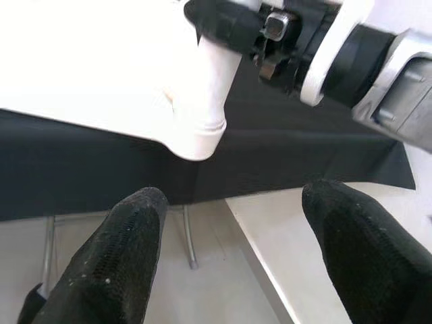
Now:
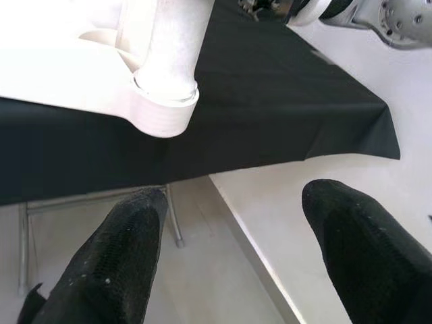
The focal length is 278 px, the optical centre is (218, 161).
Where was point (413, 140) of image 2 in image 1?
[429, 170]
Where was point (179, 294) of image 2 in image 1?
out of view
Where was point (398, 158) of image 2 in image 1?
[414, 188]
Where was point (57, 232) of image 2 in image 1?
hidden
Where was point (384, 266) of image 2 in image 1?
on the gripper
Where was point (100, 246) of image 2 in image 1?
on the gripper
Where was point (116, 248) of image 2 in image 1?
on the gripper
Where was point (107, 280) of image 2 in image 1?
on the gripper
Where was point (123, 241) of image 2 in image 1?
on the gripper
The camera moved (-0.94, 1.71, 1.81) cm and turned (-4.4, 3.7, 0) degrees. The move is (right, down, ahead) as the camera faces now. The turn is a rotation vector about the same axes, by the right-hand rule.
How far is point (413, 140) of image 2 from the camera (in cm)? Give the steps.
Same point in image 1: (429, 170)
Lens distortion: small
Corrected for the turn = (429, 170) rotated by (4.4, -3.7, 0) degrees = (402, 149)
Disparity in x = 402 - 413 = -11 px
Pixels from centre = 402 - 218 = 184 px
Depth = (focal length × move right - pixels from centre × move ahead) / disparity = (278 × (-0.94) - 184 × 1.81) / (-11) = (-261.32 - 333.04) / (-11) = -594.36 / (-11) = 54.0 cm
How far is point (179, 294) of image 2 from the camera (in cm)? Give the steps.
Same point in image 1: out of view, so can't triangulate
Estimated depth ≈ 80.8 cm
